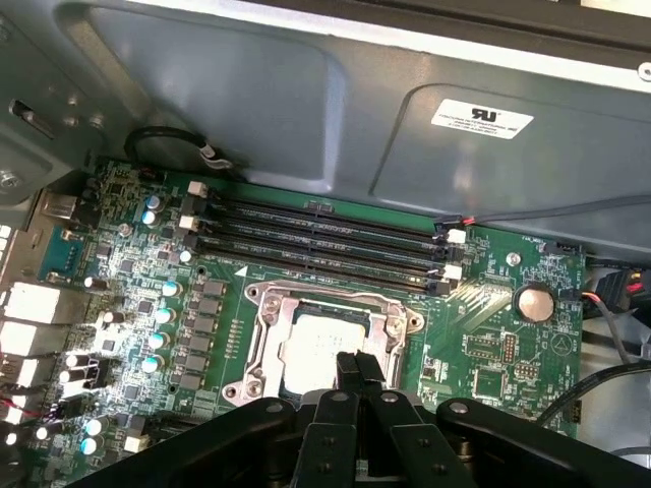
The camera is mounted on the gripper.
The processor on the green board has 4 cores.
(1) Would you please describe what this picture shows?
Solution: A black gripper reaches over a green motherboard with a silver processor in its socket, inside an open grey metal computer case.
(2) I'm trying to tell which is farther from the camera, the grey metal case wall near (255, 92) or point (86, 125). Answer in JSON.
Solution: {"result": "point (86, 125)"}
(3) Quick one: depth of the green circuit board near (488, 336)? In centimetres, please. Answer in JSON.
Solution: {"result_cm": 22.6}
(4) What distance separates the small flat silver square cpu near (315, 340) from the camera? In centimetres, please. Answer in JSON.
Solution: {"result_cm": 21.6}
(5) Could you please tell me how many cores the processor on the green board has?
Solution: The processor has 4 cores.
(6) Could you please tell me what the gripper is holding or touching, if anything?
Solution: The gripper does not appear to be holding anything.
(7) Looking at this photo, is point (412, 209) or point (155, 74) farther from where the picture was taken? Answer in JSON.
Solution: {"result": "point (412, 209)"}
